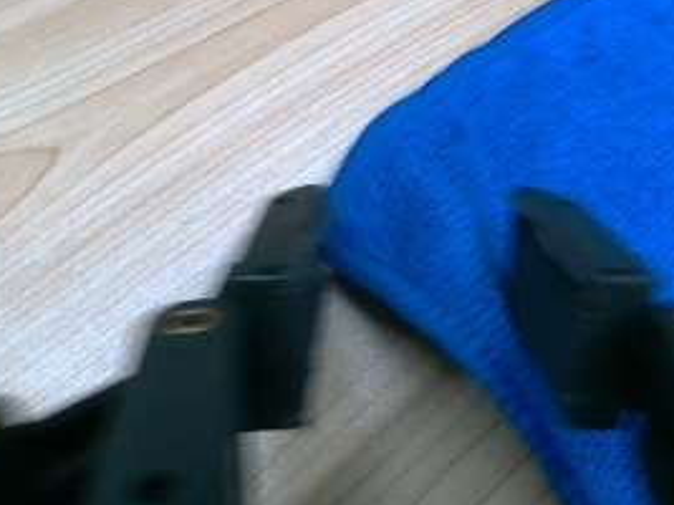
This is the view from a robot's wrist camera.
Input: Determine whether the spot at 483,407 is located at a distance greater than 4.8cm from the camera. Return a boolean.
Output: True
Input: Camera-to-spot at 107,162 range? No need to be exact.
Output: 12cm.
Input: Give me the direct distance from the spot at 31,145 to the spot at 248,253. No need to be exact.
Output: 7cm.
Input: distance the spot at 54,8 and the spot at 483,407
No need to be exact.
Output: 14cm.
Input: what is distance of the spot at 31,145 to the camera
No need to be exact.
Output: 13cm.
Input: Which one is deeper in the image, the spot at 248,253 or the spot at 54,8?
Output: The spot at 54,8.
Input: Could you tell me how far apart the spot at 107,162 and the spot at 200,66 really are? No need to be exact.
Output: 3cm.
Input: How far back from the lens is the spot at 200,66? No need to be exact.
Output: 14cm.
